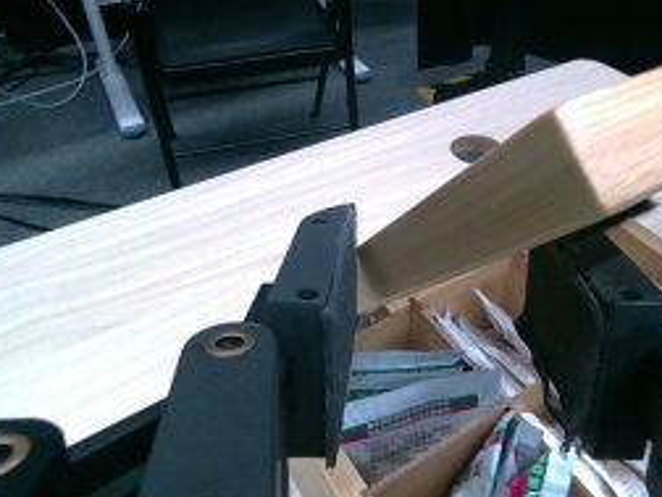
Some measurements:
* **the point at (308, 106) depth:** 179 centimetres
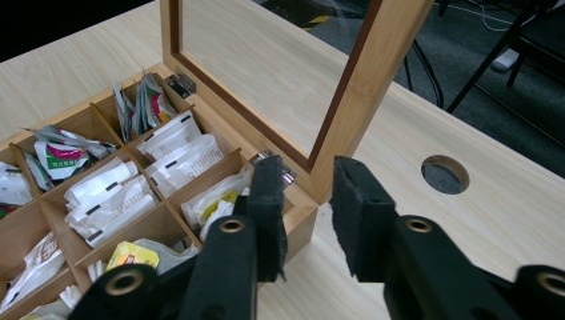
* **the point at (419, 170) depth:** 32 centimetres
